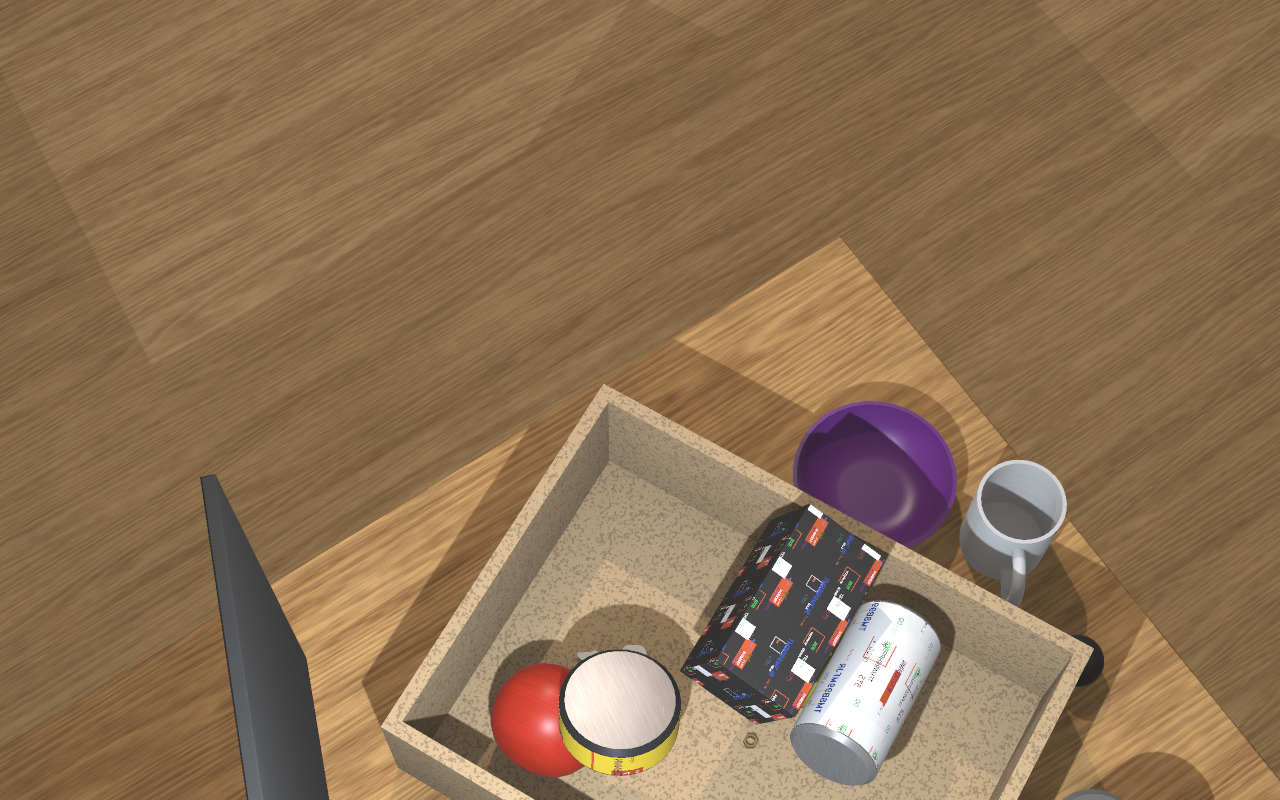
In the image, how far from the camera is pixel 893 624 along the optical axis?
142.7 cm

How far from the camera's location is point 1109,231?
2.705m

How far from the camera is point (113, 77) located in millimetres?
2784

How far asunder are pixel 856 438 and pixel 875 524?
72 mm

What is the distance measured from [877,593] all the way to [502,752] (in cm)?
30.5

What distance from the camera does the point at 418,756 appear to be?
4.600 ft

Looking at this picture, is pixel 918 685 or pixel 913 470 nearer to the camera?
pixel 918 685

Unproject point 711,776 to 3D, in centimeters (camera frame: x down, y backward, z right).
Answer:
(27.9, -149.0, 5.3)

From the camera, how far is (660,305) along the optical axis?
8.705 feet

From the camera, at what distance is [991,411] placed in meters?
2.598

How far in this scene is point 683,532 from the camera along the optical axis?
1567 millimetres

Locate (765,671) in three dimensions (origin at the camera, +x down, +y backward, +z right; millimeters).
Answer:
(183, -1358, 85)

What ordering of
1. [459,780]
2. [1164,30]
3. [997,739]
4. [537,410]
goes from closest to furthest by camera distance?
[459,780]
[997,739]
[537,410]
[1164,30]

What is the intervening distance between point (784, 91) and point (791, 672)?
1.552 meters

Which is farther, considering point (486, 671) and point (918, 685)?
point (486, 671)

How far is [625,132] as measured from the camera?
2758mm

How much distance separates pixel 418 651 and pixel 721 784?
250 millimetres

